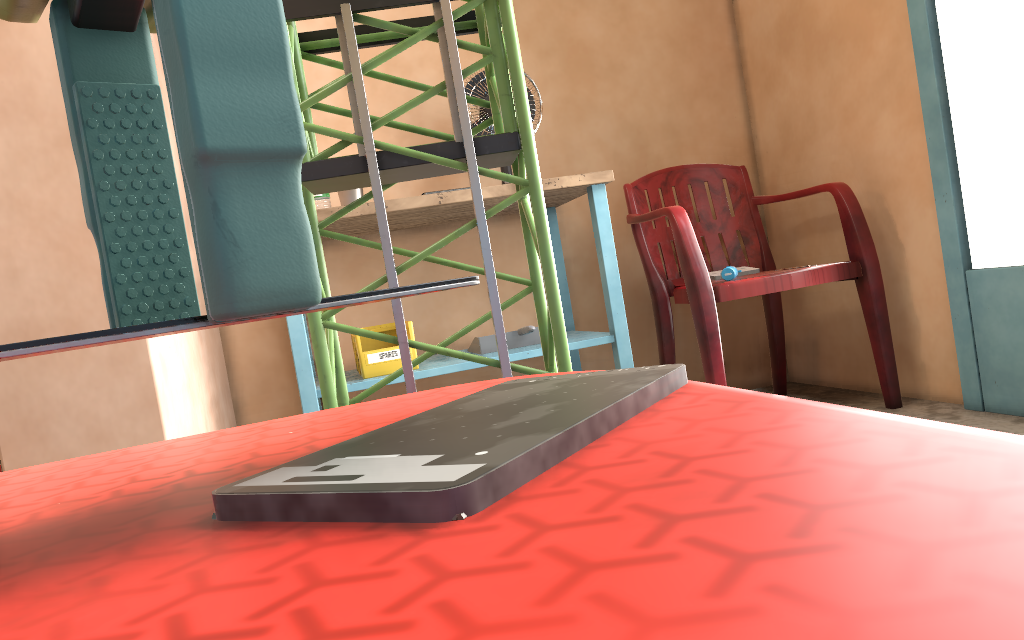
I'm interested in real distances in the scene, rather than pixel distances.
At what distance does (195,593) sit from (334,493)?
32mm

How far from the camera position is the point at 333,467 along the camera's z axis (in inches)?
6.63

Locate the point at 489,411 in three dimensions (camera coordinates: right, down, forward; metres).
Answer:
(-0.006, 0.024, 0.210)

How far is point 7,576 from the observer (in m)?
0.146

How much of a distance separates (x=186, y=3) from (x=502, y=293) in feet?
7.912

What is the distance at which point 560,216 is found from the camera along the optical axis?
2610mm

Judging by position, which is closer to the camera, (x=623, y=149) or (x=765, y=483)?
(x=765, y=483)

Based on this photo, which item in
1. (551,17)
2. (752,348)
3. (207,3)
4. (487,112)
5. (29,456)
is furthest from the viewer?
(752,348)

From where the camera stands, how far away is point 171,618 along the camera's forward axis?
4.30 inches

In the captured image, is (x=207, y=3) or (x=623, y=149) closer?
(x=207, y=3)

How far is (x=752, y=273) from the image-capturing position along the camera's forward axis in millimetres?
2399

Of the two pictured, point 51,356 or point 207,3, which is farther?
point 51,356

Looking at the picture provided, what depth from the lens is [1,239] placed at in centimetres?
131.0

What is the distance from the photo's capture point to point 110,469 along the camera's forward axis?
0.258 meters

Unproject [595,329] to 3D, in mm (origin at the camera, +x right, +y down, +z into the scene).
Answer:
(276, 31, 2640)

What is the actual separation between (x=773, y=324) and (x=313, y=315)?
1.869 metres

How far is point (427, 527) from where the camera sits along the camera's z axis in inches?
5.21

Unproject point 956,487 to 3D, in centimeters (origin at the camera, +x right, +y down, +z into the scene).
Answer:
(6.1, 2.3, 10.9)

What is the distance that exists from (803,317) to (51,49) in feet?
7.353

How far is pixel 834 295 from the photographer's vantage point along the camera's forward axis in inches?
98.04

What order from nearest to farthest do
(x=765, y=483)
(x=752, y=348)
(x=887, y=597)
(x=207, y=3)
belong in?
(x=887, y=597) < (x=765, y=483) < (x=207, y=3) < (x=752, y=348)

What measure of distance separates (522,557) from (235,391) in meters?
2.412

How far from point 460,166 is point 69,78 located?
78.3 cm
